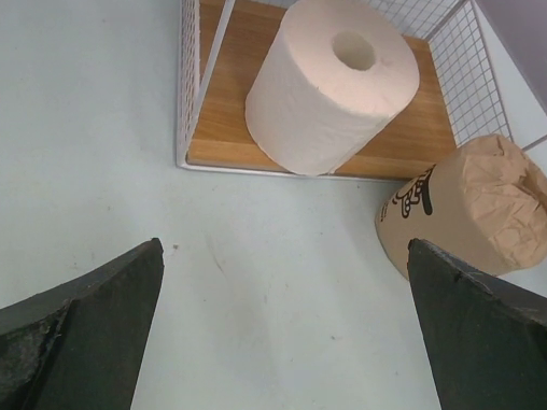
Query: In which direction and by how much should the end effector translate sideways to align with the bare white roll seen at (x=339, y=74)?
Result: 0.04 m to the right.
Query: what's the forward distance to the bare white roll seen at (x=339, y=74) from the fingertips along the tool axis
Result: 0.17 m.
